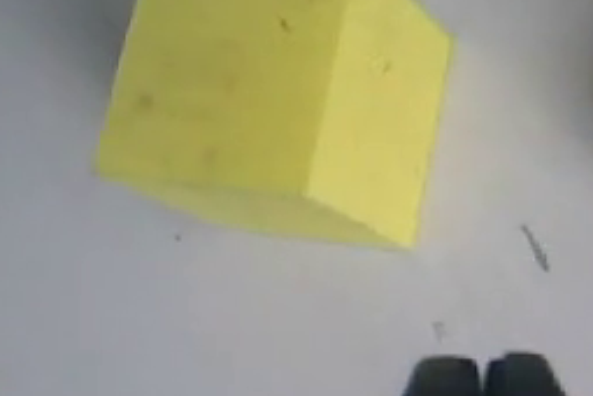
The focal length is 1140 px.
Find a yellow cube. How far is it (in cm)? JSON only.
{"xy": [282, 73], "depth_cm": 26.5}
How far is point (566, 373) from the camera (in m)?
0.284
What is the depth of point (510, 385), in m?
0.107
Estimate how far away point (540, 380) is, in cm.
10.9
